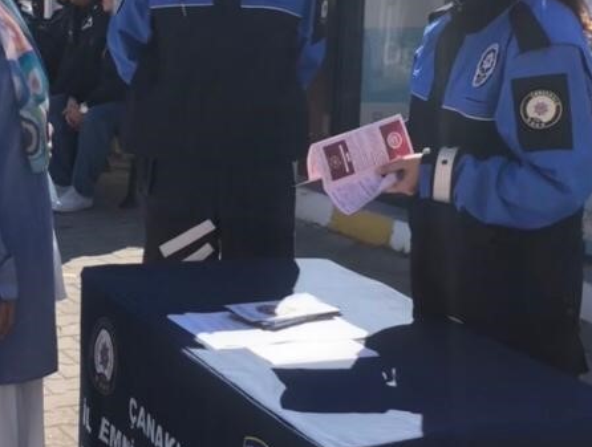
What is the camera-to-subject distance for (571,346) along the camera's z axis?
312 centimetres

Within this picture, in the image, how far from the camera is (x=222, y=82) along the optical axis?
3.95 meters

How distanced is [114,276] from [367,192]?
67 cm

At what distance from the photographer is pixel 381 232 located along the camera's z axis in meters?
7.93

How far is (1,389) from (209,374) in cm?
79

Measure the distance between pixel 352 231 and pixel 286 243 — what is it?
13.3ft

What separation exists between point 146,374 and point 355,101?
5.71 metres

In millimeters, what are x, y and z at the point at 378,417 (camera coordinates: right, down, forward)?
(146, 345, 2396)

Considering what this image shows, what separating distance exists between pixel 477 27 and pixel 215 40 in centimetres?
111

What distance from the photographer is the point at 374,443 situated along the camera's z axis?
7.46ft

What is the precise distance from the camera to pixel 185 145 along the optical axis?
13.1 ft

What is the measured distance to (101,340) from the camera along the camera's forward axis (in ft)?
10.5

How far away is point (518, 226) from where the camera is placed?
3008 mm

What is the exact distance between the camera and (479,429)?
237 cm

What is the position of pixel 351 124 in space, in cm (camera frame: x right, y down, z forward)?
(36, -65, 849)

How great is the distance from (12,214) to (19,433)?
0.56 m

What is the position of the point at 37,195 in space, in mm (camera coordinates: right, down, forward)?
(-638, -67, 3186)

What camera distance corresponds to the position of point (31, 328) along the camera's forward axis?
10.4 feet
